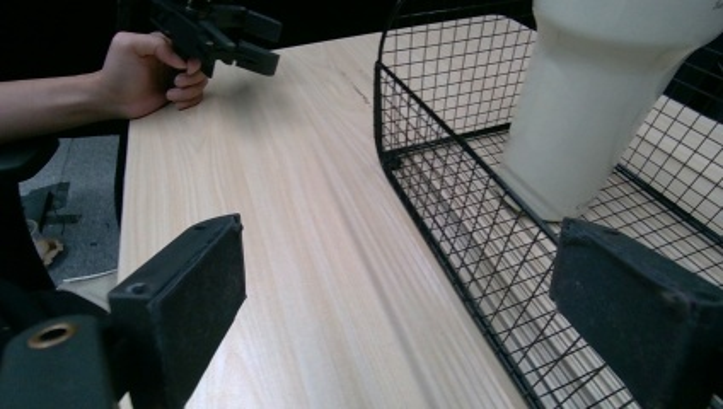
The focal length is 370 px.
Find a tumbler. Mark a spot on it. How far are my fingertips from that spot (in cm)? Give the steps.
Where the fingertips would meet: at (390, 225), depth ~ 11.2 cm
Tumbler: at (597, 103), depth ~ 21.7 cm
Forward = object depth - fingertip depth = 21.7 - 11.2 = 10.5 cm
Right of the fingertips ~ 13.1 cm
Down from the fingertips ~ -6.6 cm
Straight-line distance = sqrt(forward**2 + right**2 + down**2) = sqrt(10.5**2 + 13.1**2 + (-6.6)**2) = 18.0 cm
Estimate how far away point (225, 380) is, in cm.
21.5
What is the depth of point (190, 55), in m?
0.354
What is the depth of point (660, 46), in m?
0.184
